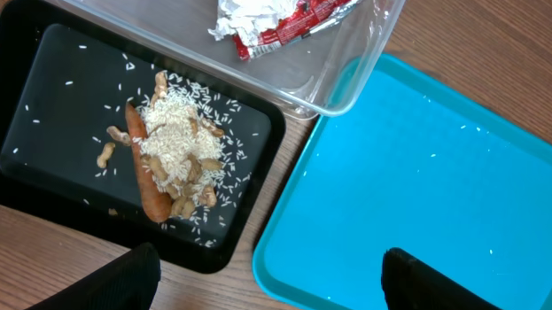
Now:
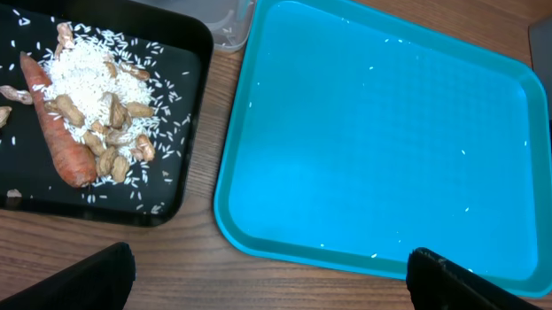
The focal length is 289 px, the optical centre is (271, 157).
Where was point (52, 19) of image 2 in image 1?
[152, 66]
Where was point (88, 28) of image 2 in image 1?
[180, 79]
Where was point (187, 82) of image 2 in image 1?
[254, 143]
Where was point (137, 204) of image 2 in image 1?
[196, 237]
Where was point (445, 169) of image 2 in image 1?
[464, 261]
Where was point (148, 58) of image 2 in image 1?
[225, 115]
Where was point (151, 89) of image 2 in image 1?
[223, 146]
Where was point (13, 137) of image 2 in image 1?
[115, 169]
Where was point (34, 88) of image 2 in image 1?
[133, 139]
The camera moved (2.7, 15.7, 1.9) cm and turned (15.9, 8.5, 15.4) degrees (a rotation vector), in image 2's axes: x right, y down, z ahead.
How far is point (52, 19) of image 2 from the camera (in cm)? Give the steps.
Same point in image 1: (152, 66)
Lens distortion: small
With the camera's turn undone = (152, 66) rotated by (-15.9, -8.5, -15.4) degrees = (93, 186)
Shift in y = 186 - 19 = 167 px
Pixels from centre = 186 - 157 = 29 px
Depth = (focal length * move down - pixels from centre * move ahead) / shift = (289 * 15.7 - 29 * 1.9) / 167 = (4537.3 - 55.1) / 167 = 4482.2 / 167 = 26.8 cm
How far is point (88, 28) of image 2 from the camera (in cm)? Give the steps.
Same point in image 1: (180, 79)
Lens distortion: small
With the camera's turn undone = (180, 79) rotated by (-15.9, -8.5, -15.4) degrees = (126, 192)
Shift in y = 192 - 28 = 164 px
Pixels from centre = 192 - 157 = 35 px
Depth = (focal length * move down - pixels from centre * move ahead) / shift = (289 * 15.7 - 35 * 1.9) / 164 = (4537.3 - 66.5) / 164 = 4470.8 / 164 = 27.3 cm
